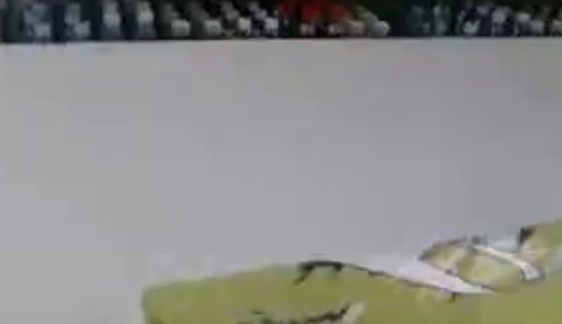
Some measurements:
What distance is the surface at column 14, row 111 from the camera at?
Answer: 16.9 in
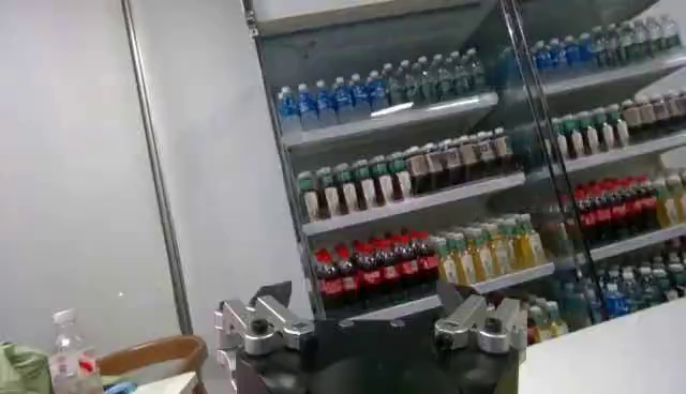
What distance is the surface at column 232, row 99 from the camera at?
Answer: 73.4 in
